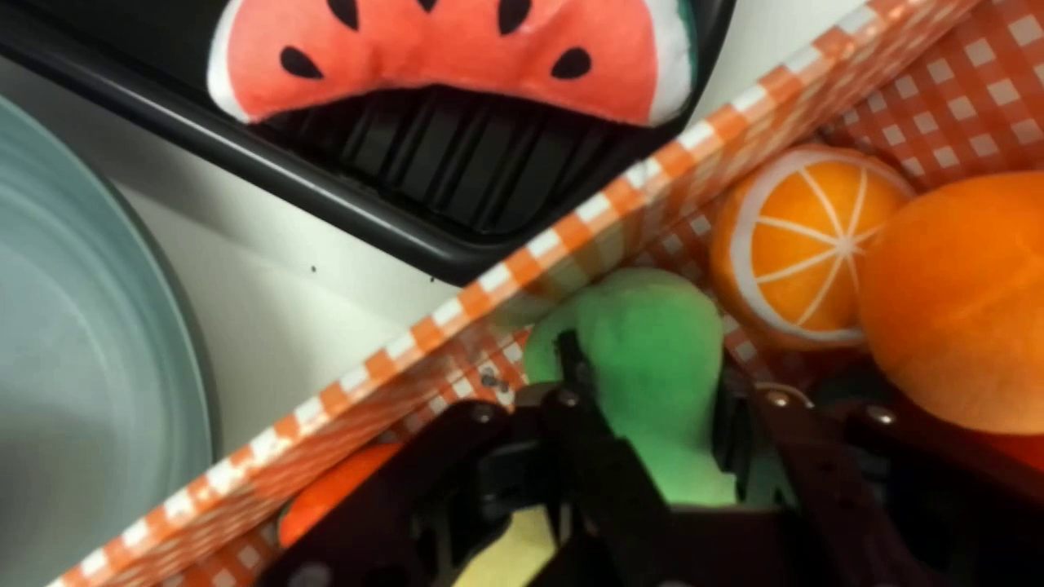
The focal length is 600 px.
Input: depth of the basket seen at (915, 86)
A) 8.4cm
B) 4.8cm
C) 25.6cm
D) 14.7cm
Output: D)
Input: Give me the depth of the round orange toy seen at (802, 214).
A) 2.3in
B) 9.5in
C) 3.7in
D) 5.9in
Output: D)
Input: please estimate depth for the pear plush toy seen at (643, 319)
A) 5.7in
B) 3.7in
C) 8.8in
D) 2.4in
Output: A)
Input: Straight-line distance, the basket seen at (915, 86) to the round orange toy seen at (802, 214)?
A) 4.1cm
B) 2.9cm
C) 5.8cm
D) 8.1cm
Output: A)
